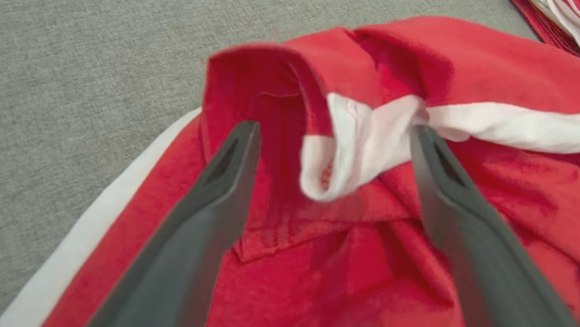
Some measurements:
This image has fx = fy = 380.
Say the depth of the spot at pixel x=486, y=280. approximately 6 cm
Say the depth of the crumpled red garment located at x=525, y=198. approximately 13 cm
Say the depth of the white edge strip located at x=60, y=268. approximately 12 cm
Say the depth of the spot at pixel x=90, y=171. approximately 14 cm
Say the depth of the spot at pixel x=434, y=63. approximately 12 cm
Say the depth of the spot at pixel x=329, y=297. approximately 14 cm
